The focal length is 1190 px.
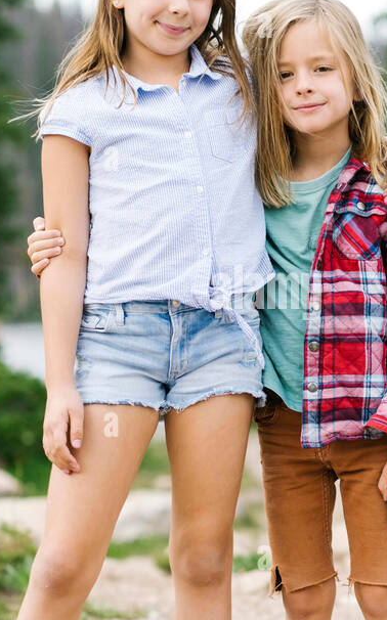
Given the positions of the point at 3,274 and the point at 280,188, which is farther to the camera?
the point at 3,274

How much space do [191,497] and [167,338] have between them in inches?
15.1

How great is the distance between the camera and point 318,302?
2820 mm

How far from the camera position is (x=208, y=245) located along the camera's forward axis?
107 inches

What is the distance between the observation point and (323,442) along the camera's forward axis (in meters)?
2.77

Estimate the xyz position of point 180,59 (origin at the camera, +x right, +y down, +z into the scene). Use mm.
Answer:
(-30, -607, 2909)

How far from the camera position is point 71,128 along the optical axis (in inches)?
107

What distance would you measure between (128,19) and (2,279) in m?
12.2

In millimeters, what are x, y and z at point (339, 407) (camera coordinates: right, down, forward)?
(343, 230, 2776)

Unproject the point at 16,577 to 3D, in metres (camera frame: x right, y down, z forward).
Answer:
(-0.76, 1.15, 5.15)

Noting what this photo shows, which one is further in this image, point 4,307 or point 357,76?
point 4,307

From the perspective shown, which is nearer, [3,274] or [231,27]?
[231,27]

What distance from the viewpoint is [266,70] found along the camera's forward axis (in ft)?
9.60

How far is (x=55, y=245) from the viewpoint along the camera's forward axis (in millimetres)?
2718

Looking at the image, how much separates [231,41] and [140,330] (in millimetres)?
788

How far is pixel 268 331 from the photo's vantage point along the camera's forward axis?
2.94m

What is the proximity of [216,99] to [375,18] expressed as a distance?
16113mm

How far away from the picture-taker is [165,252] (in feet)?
8.88

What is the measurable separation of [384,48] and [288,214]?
657 inches

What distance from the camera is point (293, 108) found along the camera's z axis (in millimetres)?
2873

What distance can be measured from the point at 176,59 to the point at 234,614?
2.96 metres
